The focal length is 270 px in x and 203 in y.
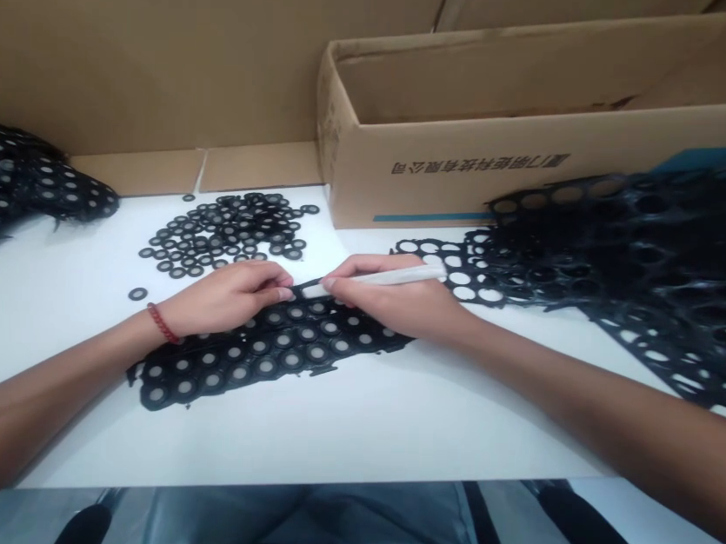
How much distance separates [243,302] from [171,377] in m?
0.109

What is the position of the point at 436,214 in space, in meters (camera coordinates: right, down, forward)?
(0.077, -0.085, 0.341)

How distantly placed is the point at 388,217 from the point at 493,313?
16.1cm

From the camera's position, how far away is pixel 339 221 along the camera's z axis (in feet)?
1.103

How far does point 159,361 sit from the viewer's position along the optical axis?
20.1 centimetres

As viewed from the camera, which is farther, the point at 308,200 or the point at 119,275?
the point at 308,200

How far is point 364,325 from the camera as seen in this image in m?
0.263

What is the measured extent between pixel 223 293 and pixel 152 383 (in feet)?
0.393

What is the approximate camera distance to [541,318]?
308 mm

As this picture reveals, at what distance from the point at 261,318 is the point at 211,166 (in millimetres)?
390

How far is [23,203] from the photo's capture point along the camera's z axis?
0.210 metres

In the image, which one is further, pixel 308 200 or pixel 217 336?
pixel 308 200

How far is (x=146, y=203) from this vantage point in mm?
323

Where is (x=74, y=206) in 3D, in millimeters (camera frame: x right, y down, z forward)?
(-340, -106, 246)

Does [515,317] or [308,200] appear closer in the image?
[515,317]

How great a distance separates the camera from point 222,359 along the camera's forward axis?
215mm

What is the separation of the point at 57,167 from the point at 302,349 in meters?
0.414

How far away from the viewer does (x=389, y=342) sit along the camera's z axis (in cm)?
25.9

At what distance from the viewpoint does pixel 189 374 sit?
0.660ft

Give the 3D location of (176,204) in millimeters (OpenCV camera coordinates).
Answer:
(-257, -127, 330)

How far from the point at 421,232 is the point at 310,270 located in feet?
0.495
